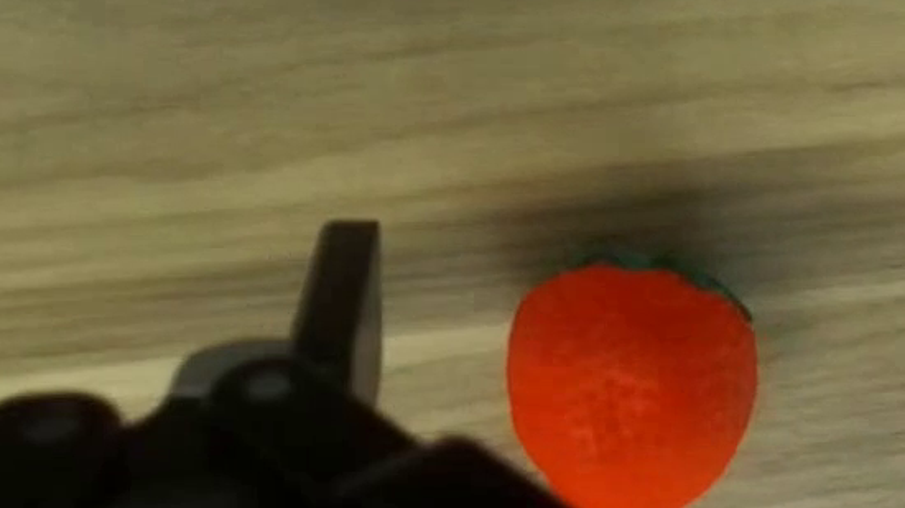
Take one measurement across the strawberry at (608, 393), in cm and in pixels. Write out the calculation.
Real span ≈ 4.2 cm
Endpoints: (506, 385), (754, 405)
Span in the image = √((754 − 506)² + (405 − 385)²) = 249 px
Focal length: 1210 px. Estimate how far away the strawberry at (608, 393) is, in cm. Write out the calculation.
Distance from the camera = focal length × real span / span in the image = 1210 × 4.2 / 249 = 20.4 cm
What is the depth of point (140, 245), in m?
0.232
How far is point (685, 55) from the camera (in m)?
0.218
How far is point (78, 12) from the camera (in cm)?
21.4
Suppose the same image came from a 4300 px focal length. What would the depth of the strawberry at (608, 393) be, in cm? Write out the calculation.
Distance from the camera = focal length × real span / span in the image = 4300 × 4.2 / 249 = 72.5 cm
